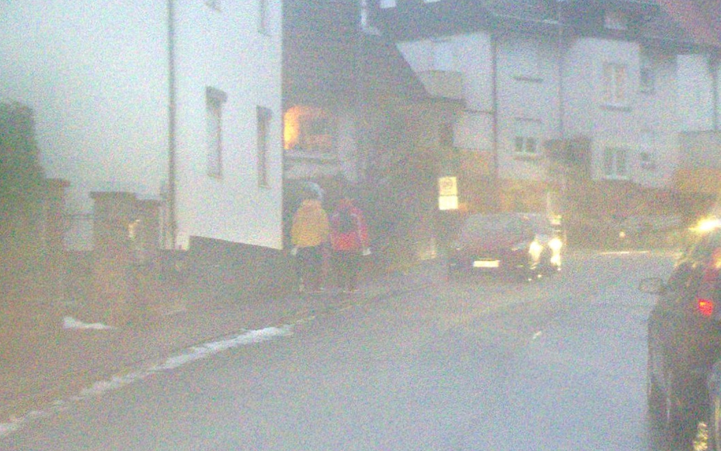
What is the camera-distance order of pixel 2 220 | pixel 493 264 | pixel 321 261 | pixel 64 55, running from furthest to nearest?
pixel 493 264
pixel 321 261
pixel 64 55
pixel 2 220

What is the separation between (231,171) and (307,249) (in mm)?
4760

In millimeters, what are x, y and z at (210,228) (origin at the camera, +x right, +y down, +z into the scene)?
(-2159, 43, 34118)

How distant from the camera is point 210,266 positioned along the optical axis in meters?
34.3

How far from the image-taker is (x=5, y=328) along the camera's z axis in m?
23.4

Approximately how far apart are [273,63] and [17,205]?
51.6 ft

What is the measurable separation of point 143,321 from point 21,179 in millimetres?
7051

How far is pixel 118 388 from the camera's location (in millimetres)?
19861

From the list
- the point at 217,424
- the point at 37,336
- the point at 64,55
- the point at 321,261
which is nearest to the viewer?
the point at 217,424

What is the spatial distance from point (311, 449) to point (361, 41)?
137 feet

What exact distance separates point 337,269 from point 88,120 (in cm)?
639

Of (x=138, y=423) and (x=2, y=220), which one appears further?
(x=2, y=220)

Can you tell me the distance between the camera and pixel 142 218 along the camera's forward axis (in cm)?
2972

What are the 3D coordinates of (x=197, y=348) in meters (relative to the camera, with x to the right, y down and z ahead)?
(-1.78, 1.34, 25.91)

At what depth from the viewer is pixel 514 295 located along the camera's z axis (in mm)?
49250

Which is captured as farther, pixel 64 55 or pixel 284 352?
pixel 64 55

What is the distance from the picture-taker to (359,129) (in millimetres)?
56202

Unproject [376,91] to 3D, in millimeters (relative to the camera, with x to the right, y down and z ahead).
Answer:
(380, -3127, 56073)

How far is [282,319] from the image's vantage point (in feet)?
101

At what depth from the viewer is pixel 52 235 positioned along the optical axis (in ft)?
78.7

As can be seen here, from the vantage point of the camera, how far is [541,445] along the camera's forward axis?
16.2 m

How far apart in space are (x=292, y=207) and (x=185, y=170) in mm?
5447

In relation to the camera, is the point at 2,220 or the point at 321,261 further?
the point at 321,261
